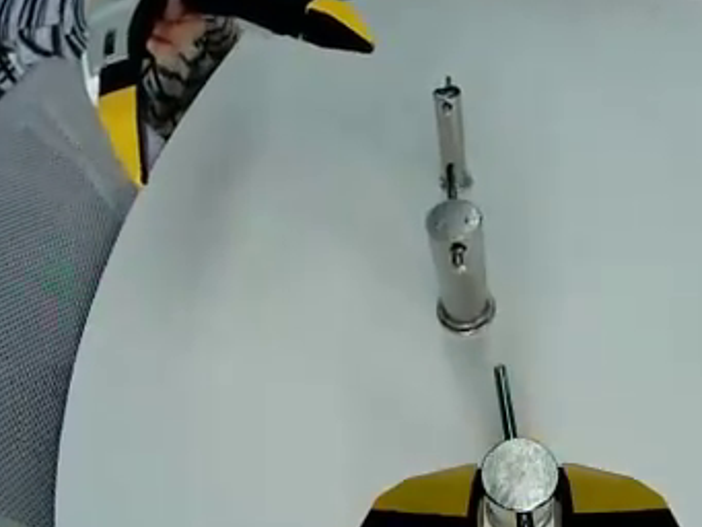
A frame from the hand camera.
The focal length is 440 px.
Okay, the point at 493,367 versus the point at 231,334: which one's closer to the camera? Answer: The point at 493,367.
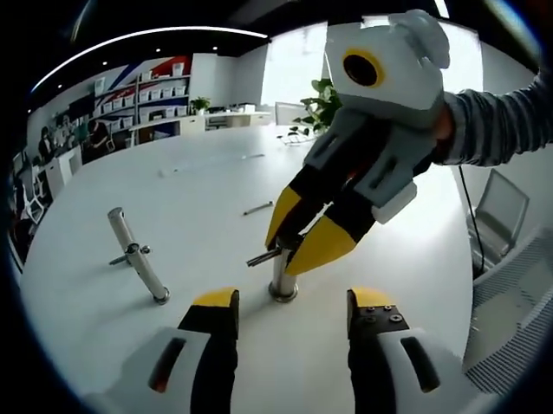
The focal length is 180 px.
Okay, the point at 294,307 versus the point at 357,249: which one's closer to the camera? Answer: The point at 294,307.
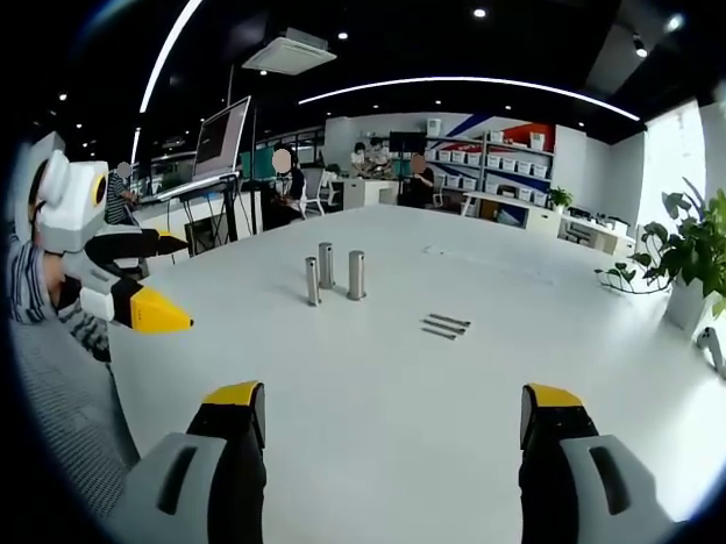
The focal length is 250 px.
Okay, the point at 410,187 versus the point at 284,260: which one's closer to the camera? Answer: The point at 284,260.
